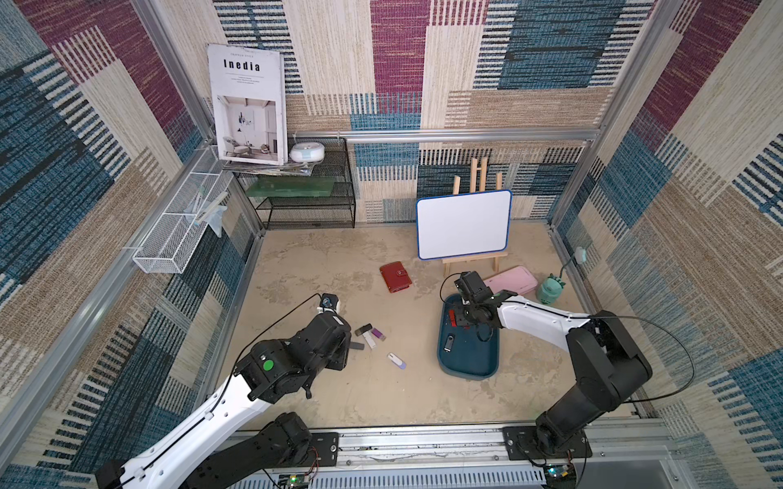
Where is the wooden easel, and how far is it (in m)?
(445, 263), 1.037 m
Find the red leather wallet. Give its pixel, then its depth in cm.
(397, 280), 105.8 cm
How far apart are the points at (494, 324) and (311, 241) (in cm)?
76.4
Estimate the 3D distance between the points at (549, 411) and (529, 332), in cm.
20.1
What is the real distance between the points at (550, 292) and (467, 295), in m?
0.363
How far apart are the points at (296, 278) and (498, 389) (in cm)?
73.0
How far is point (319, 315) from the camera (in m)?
0.517
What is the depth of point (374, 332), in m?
0.939
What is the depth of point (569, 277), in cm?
108.4
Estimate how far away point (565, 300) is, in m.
1.007
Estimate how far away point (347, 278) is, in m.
1.076
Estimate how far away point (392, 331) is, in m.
0.947
